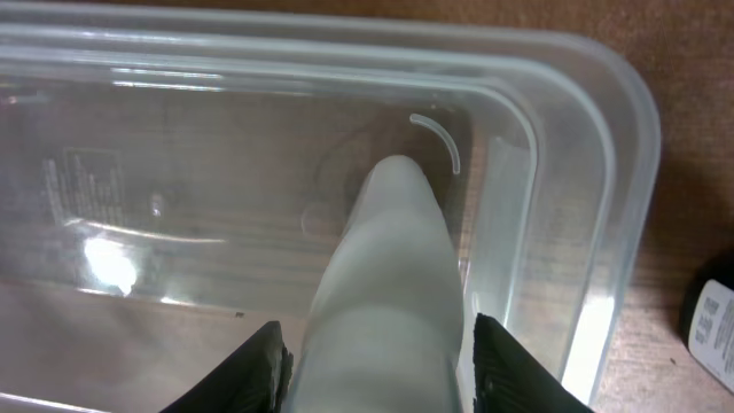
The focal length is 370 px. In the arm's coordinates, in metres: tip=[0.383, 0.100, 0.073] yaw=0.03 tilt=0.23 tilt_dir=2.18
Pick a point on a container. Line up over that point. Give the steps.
Container: pixel (202, 125)
Where the gripper would land: (386, 238)
Gap right in the picture ≈ -0.086 m
Gap up in the picture ≈ 0.052 m
Picture right, in the arm's axes = (cos(yaw), sin(yaw)) = (cos(0.03), sin(0.03)) = (1.000, 0.030)
Picture up, in the arm's axes = (-sin(yaw), cos(yaw)) = (-0.030, 1.000)
Move = gap right × picture right + gap up × picture up = -0.086 × (1.000, 0.030) + 0.052 × (-0.030, 1.000) = (-0.088, 0.049) m
Goal = tip + move = (0.383, 0.100) + (-0.088, 0.049) = (0.295, 0.149) m
Length of the move = √((-0.088)² + 0.049²) = 0.101 m
Lined up before the move (within 0.02 m)? 0.101 ≥ 0.02, so no
